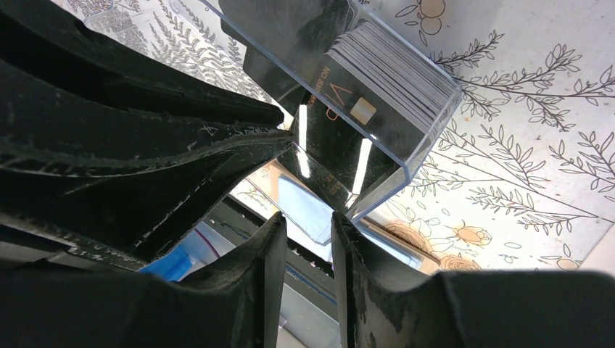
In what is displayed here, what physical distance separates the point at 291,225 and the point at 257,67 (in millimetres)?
184

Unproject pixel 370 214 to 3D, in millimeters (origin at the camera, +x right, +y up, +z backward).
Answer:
(46, -29, -243)

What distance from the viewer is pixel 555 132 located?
0.420 ft

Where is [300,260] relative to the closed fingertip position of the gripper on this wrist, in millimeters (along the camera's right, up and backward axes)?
(-12, -86, -244)

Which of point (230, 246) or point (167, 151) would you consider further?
point (230, 246)

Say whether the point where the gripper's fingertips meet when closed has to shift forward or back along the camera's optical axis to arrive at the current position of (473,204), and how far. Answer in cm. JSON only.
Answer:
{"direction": "forward", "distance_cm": 2.8}

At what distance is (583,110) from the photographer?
0.118m

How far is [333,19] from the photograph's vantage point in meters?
0.146

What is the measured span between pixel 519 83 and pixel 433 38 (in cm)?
3.9

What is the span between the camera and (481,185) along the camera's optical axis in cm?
16.6

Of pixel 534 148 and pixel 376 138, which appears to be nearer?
pixel 376 138

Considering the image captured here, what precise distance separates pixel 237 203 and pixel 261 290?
1.095 ft

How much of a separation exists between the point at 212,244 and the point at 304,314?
22.3cm

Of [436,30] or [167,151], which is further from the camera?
[436,30]

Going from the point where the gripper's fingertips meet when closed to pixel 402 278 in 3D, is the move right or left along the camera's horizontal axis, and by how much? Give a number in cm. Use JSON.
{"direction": "right", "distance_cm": 2.2}

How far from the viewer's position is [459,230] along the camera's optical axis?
0.197 metres

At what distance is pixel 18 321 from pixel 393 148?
0.106 m

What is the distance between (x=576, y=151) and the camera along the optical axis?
128mm

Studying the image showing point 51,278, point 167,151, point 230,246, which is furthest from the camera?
point 230,246

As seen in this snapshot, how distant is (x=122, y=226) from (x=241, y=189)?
266 millimetres

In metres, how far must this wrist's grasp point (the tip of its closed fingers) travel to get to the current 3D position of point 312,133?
0.044

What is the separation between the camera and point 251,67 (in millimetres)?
210

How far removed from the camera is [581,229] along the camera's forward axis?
14.7 centimetres

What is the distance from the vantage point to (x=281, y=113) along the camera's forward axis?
14.1 centimetres

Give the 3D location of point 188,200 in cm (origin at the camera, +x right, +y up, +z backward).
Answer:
(-4.8, -0.9, -12.4)

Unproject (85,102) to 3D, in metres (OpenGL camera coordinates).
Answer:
(-0.047, 0.016, -0.066)

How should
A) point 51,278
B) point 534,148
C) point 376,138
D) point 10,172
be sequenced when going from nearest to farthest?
1. point 51,278
2. point 10,172
3. point 376,138
4. point 534,148
